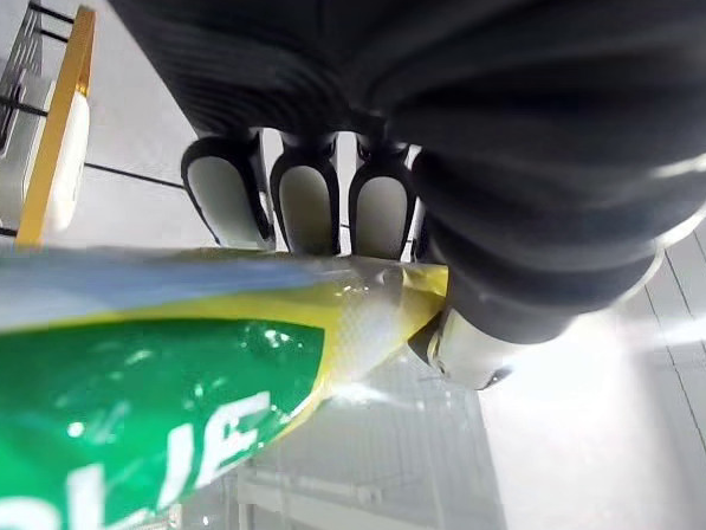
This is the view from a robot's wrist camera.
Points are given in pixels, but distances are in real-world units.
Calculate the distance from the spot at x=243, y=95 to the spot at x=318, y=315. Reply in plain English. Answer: Roughly 5.0 cm in a straight line.
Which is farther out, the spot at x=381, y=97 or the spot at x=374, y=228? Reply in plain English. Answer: That's the spot at x=374, y=228.
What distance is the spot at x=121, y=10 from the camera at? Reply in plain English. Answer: Roughly 6.0 cm.
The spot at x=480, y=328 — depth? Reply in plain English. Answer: Depth: 8.5 cm.
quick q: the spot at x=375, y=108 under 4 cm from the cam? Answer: no
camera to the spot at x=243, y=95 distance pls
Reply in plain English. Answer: About 7.7 cm.
